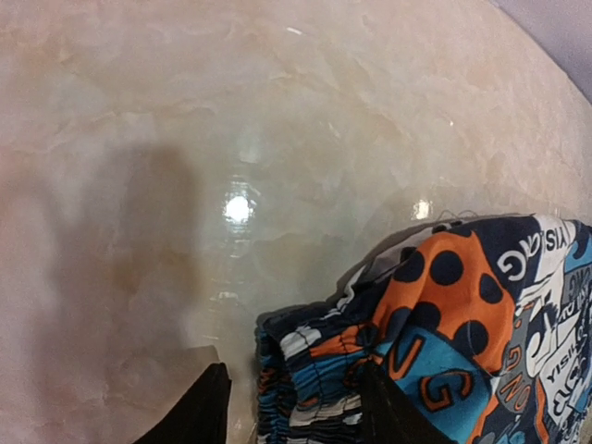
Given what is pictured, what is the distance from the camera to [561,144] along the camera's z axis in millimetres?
177

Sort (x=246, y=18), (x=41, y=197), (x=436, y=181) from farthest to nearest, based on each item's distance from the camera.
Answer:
(x=436, y=181) → (x=246, y=18) → (x=41, y=197)

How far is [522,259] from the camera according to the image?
0.350ft

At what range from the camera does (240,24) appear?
104 mm

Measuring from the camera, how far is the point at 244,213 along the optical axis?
0.350 ft

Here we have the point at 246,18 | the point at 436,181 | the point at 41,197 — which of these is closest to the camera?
the point at 41,197

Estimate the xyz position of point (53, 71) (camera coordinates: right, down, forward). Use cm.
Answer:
(-8.7, -5.3, 8.3)

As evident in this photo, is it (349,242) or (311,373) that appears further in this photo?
(349,242)

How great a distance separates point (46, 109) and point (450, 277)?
6.02 inches

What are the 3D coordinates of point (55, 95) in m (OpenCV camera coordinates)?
(-0.085, -0.043, 0.084)

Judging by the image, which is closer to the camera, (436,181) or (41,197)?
(41,197)

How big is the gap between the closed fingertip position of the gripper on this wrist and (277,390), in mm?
17

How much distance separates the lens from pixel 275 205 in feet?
0.361

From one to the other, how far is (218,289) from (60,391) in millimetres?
79

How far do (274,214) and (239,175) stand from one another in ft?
0.060

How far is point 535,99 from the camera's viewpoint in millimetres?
164

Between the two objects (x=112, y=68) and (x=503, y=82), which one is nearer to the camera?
(x=112, y=68)

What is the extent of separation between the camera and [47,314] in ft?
0.278

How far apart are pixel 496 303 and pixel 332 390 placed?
64 mm

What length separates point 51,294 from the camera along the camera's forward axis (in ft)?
0.280

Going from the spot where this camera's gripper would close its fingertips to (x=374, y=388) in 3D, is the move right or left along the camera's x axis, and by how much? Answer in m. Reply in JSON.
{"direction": "right", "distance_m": 0.023}

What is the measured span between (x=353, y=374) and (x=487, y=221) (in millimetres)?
82

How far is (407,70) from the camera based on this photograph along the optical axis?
12.7 cm

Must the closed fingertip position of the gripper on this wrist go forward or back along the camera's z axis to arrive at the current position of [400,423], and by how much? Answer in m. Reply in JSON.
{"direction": "back", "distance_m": 0.033}

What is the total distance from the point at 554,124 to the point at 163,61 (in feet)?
0.838

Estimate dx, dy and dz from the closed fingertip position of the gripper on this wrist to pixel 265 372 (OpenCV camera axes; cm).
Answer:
(-1.1, 0.4, 1.2)

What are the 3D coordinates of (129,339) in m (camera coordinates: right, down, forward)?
(-0.058, 0.043, 0.094)
